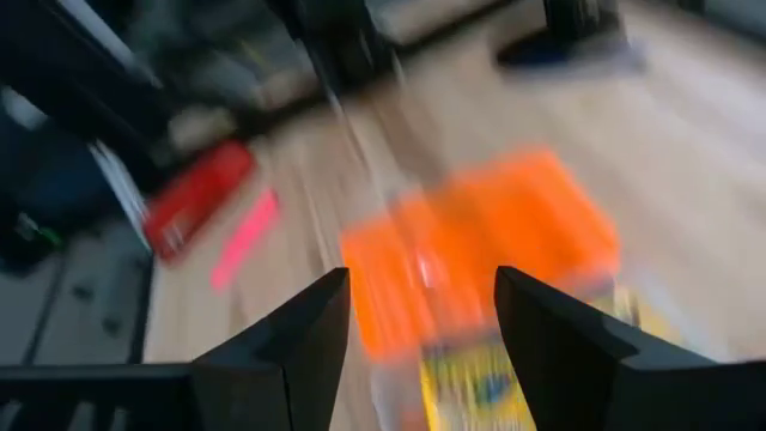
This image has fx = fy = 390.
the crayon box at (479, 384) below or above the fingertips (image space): below
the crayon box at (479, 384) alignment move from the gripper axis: right 56 mm, down 166 mm
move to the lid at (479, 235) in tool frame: right 73 mm, down 92 mm, forward 244 mm
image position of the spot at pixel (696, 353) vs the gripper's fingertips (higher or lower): lower
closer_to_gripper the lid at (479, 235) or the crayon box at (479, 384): crayon box
